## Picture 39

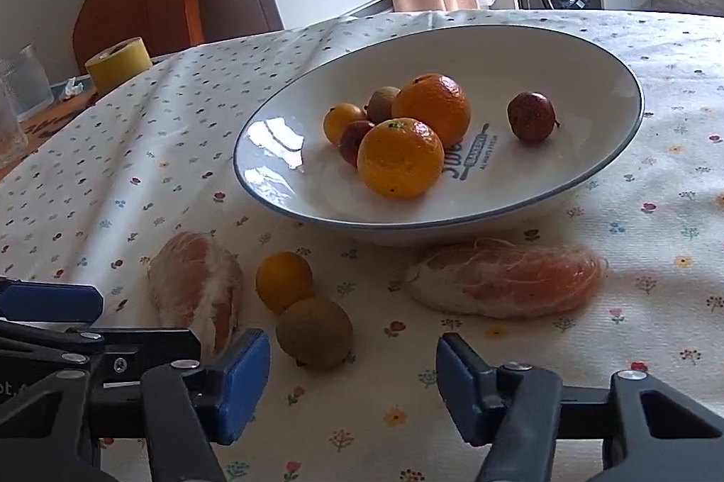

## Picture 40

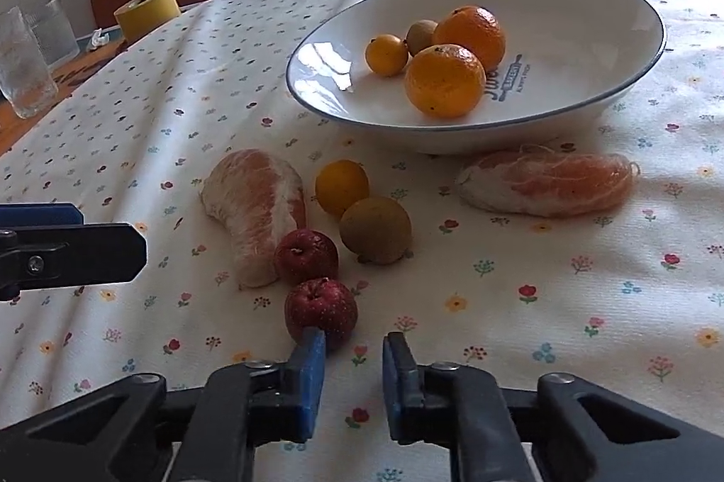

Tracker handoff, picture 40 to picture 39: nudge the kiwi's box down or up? down
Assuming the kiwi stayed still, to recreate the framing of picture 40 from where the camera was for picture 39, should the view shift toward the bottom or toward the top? toward the bottom
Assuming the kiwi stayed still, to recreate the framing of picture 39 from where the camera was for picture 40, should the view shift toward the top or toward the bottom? toward the top
